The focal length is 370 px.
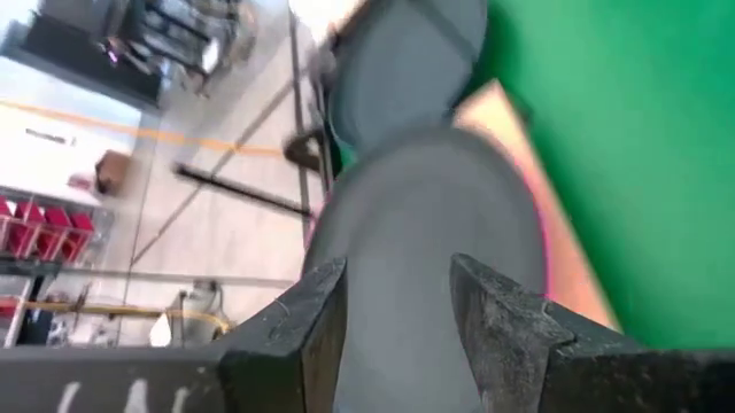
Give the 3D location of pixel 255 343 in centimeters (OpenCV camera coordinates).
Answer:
(-1.8, 2.1, 5.9)

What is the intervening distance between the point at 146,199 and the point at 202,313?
2.188 meters

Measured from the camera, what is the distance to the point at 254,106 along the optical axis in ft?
8.368

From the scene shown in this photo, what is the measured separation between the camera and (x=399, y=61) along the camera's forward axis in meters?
0.350

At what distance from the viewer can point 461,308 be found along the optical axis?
10.1cm

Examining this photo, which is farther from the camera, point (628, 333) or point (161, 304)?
point (161, 304)

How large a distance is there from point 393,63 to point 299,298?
323 mm

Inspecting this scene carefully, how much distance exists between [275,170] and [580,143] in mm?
2071

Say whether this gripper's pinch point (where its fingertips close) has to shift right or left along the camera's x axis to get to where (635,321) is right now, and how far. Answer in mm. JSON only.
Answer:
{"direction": "right", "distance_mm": 121}

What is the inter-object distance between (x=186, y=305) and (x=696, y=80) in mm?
2880

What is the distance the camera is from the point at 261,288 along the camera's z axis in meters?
2.013

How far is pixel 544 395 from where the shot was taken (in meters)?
0.062

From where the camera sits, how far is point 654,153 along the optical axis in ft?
0.635

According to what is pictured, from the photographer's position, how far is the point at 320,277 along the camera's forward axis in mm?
87

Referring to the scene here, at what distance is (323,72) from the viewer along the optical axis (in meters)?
0.421

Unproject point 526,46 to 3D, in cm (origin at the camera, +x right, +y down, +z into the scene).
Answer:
(11.2, -11.8, 26.5)

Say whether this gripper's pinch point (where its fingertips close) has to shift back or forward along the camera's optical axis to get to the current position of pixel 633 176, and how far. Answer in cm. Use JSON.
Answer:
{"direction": "forward", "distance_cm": 8.9}

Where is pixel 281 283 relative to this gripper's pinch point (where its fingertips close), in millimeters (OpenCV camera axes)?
(-455, 352, 1754)

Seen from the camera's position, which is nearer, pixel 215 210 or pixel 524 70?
pixel 524 70

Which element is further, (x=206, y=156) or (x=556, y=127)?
(x=206, y=156)

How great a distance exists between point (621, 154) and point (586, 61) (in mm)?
68

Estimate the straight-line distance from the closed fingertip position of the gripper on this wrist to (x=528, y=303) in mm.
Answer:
43

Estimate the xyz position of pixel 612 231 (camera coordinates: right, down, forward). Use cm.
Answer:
(13.1, 1.1, 19.9)

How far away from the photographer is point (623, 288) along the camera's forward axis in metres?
0.190

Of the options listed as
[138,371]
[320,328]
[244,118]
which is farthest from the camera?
[244,118]

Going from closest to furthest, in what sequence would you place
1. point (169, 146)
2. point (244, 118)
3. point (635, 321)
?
point (635, 321) < point (244, 118) < point (169, 146)

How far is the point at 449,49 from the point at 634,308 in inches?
9.03
